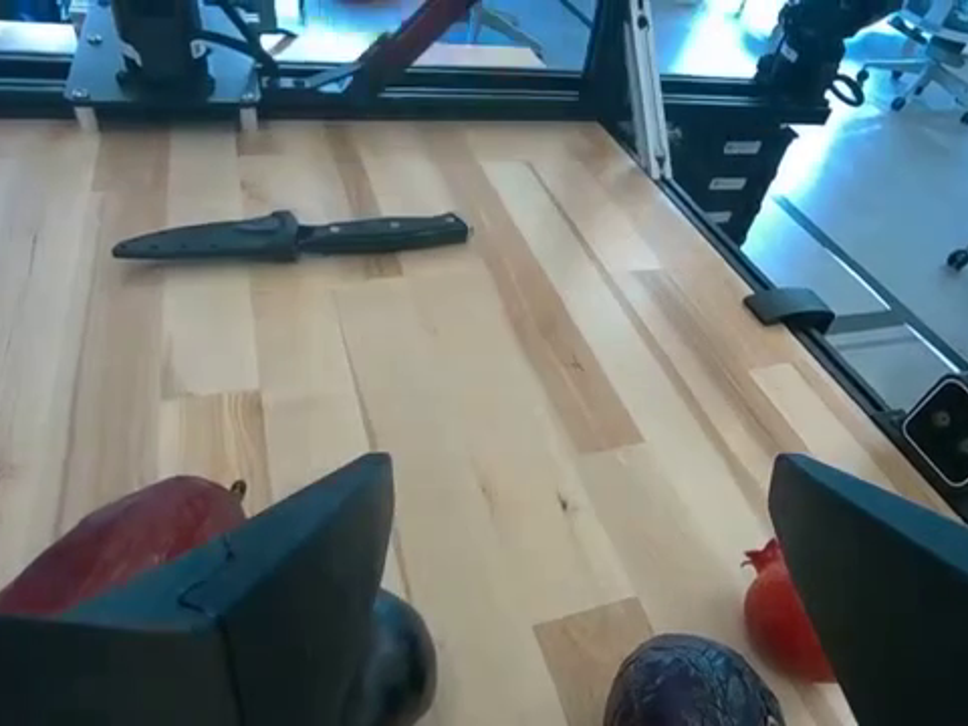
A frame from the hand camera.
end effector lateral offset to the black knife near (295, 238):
Left: 15.5 cm
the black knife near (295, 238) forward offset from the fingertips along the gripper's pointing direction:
29.7 cm
